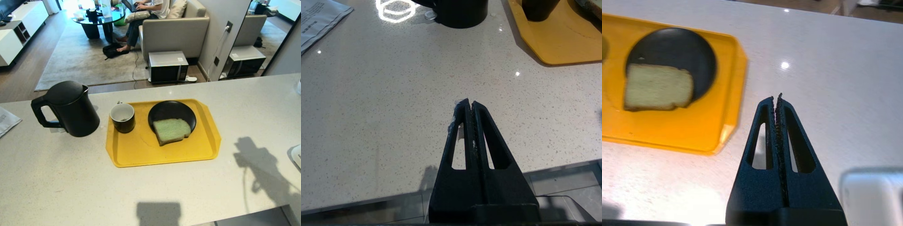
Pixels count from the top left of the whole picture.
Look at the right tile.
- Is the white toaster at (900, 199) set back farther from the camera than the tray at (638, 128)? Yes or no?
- No.
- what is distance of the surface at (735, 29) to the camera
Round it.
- Approximately 0.57 m.
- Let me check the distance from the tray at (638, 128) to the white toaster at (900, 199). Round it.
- Approximately 0.49 m.
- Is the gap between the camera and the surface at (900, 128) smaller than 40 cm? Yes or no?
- No.
